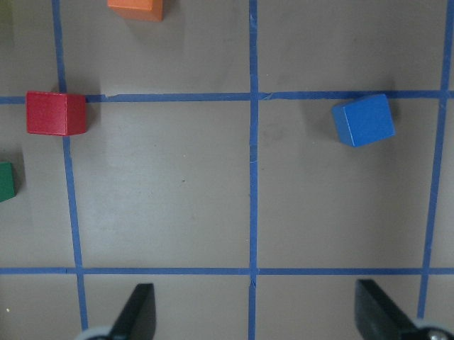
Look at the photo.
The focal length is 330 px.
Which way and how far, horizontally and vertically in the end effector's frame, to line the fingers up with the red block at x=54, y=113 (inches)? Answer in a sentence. Move the gripper 8.4 inches to the left and 4.0 inches up.
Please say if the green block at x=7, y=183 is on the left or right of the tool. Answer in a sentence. Aligning the TCP with the green block at x=7, y=183 requires a shift to the left.
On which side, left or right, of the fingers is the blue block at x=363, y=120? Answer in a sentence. Measured against the claw, the blue block at x=363, y=120 lies right.
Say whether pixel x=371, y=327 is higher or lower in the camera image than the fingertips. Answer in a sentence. Pixel x=371, y=327 is lower in the camera image.
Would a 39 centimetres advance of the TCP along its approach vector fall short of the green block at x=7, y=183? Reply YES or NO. NO.
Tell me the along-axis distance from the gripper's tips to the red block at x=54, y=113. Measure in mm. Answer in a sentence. Depth-wise, along the approach, the red block at x=54, y=113 lies in front of the fingers by 228 millimetres.
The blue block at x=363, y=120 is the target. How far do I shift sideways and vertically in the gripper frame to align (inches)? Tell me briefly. Shift 5.5 inches to the right and 3.7 inches up.
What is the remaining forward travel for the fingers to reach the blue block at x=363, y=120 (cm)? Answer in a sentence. Ignoring sideways offset, the blue block at x=363, y=120 is ahead of the fingertips along the approach axis by 22.0 centimetres.
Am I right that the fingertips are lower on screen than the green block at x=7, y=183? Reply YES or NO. YES.
